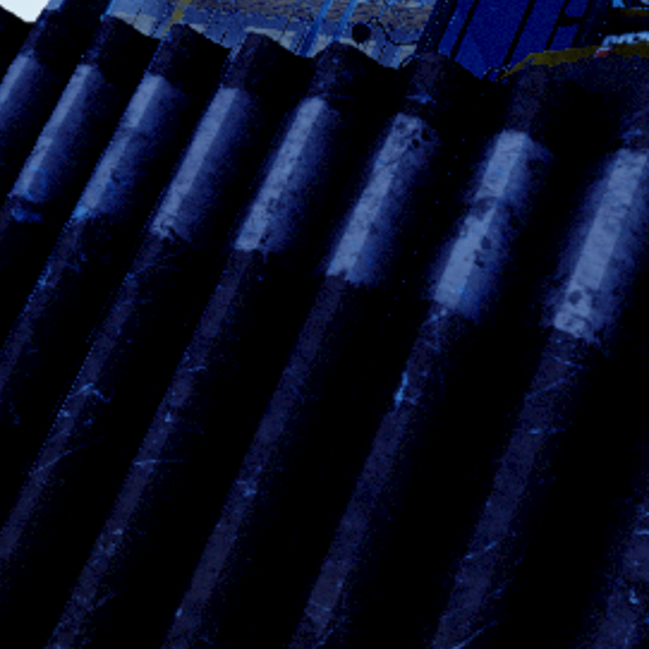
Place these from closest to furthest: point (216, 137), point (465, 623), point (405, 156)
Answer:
point (465, 623) → point (405, 156) → point (216, 137)

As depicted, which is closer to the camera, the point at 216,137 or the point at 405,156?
the point at 405,156

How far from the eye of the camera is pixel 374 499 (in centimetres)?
308

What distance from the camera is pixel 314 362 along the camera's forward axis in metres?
3.41

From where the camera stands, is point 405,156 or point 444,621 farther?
point 405,156

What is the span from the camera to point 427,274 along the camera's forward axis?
3.53 m

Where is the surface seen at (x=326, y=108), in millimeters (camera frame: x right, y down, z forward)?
(-14, -1056, 3976)

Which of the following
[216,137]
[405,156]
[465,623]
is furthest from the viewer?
[216,137]

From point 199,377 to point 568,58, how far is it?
470cm

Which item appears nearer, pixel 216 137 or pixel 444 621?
pixel 444 621

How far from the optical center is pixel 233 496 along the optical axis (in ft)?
10.6

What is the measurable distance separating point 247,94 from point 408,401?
76.7 inches

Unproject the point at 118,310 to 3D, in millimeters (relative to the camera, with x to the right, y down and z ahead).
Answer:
(-1043, -63, 3763)

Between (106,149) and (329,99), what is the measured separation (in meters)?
1.27

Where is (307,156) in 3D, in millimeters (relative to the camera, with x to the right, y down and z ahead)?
(-107, -809, 3897)

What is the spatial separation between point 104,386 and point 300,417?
1022 mm

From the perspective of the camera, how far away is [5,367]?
3.79 metres

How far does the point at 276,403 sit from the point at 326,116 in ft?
5.00

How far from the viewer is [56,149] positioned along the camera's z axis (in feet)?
14.3

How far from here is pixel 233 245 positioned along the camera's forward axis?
379 cm

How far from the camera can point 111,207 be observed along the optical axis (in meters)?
4.11

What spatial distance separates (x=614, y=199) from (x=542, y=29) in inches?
265

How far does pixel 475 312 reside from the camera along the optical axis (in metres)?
3.39
